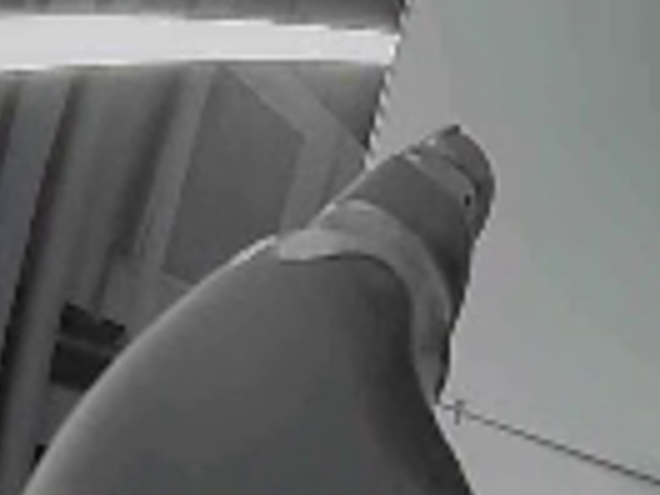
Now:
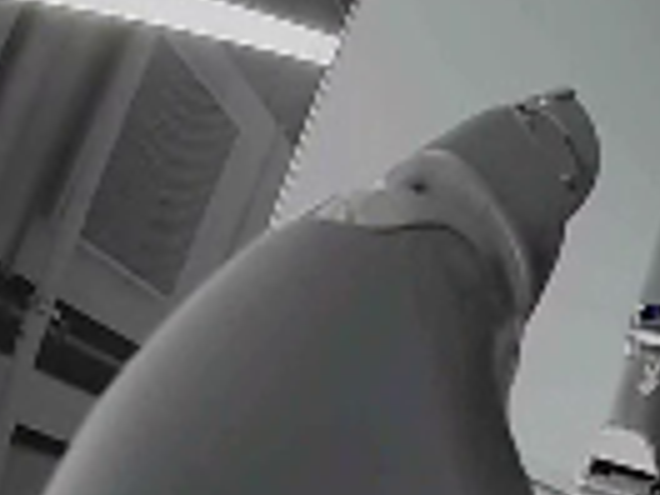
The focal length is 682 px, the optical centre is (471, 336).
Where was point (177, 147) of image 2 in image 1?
[248, 167]
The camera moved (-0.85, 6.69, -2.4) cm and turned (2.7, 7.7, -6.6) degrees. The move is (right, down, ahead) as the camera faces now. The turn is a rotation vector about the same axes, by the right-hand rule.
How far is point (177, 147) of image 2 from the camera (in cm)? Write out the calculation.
In image 1: (248, 167)
Lens distortion: too large to triangulate
Depth ≈ 278.3 cm
